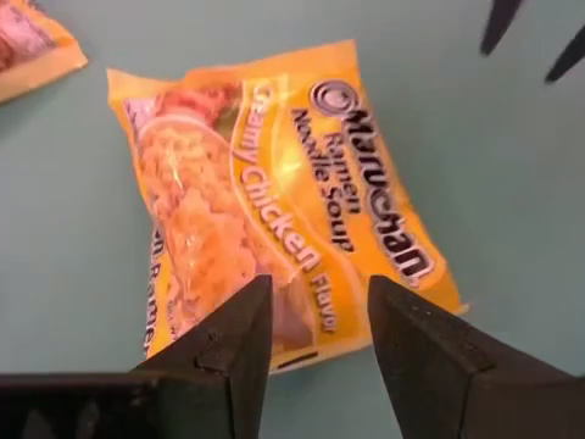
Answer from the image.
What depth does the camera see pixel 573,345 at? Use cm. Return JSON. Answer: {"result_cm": 16.6}
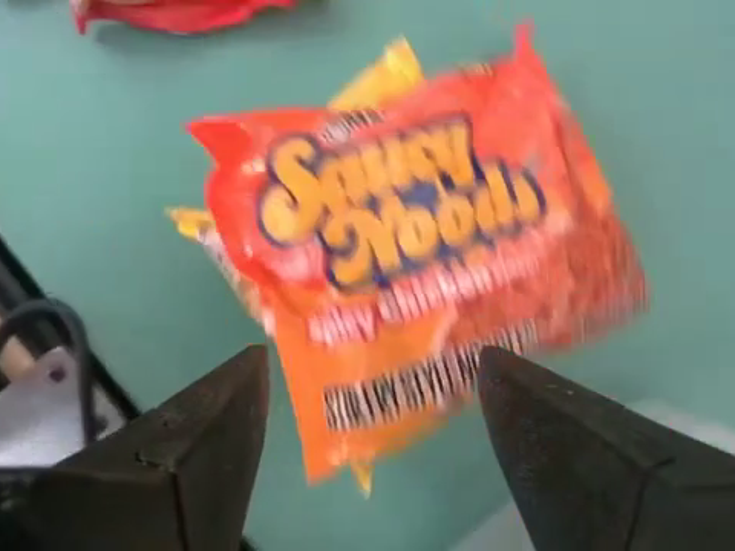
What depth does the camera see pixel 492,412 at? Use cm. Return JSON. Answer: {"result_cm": 10.1}
